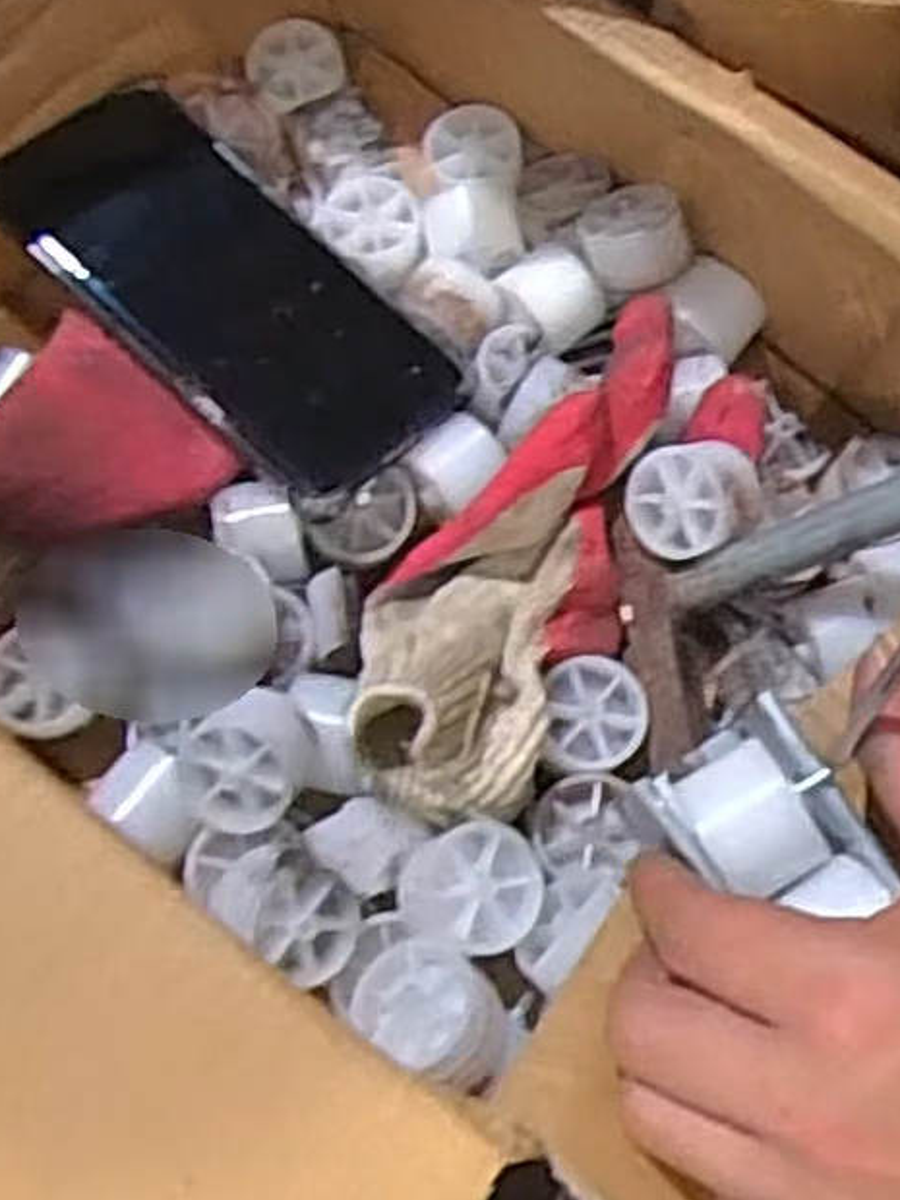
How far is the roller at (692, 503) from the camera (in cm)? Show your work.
Endpoints: (623, 503), (761, 503)
Real span ≈ 4.3 cm
Span in pixels = 761 − 623 = 138 px
Focal length ≈ 1380 px
Distance = focal length × real span / span in pixels = 1380 × 4.3 / 138 = 43.0 cm
